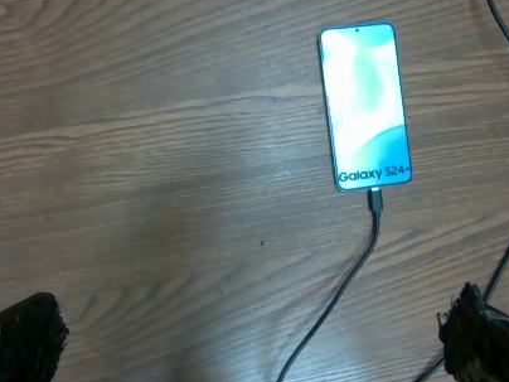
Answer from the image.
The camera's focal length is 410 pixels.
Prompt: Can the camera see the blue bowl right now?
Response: No

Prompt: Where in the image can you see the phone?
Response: column 364, row 105

